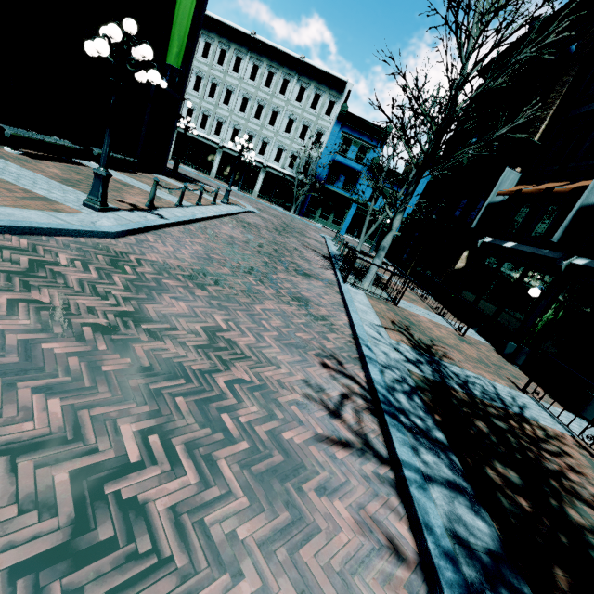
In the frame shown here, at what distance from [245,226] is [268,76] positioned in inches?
973

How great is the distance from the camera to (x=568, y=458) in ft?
16.1

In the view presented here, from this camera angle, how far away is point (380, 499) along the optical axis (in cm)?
278

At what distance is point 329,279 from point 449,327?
4641 mm

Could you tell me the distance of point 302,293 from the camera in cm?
764

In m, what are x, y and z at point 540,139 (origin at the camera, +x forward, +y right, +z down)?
(13.20, 10.82, -6.99)

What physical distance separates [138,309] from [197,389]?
163 centimetres

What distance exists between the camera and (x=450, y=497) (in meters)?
2.97

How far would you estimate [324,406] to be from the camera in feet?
12.2

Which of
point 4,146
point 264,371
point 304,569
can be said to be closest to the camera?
point 304,569

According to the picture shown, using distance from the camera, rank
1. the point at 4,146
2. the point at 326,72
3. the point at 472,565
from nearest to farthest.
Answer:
the point at 472,565 → the point at 4,146 → the point at 326,72

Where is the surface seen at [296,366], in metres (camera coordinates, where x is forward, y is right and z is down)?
(4.33, -0.01, 1.01)

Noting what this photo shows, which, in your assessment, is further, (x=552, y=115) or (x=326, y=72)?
(x=326, y=72)

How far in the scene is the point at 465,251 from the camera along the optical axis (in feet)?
48.6

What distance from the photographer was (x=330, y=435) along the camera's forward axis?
130 inches

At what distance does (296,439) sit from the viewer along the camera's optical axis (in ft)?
9.96

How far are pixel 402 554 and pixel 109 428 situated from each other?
8.34ft

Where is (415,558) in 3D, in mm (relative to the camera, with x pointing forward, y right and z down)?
(2396, 955, 2108)

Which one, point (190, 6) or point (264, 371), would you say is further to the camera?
point (190, 6)

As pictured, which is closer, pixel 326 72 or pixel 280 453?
pixel 280 453

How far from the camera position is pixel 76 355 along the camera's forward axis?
9.48 ft

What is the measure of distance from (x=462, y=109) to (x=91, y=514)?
10.4 meters

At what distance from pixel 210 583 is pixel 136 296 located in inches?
140
